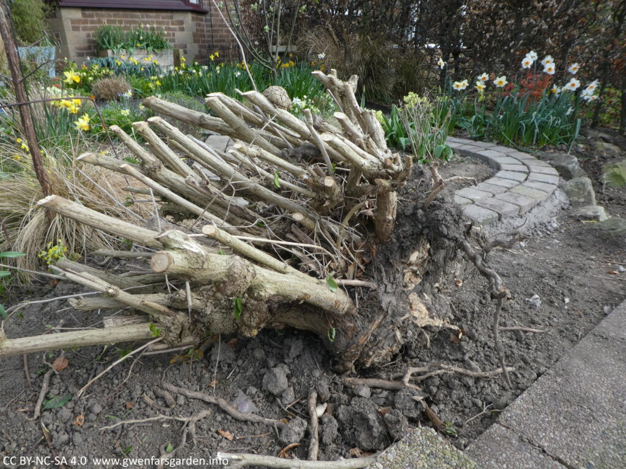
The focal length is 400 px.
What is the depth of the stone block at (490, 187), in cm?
357.8
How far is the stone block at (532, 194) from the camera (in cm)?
349.7
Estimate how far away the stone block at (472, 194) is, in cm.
345.1
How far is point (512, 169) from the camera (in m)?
4.094
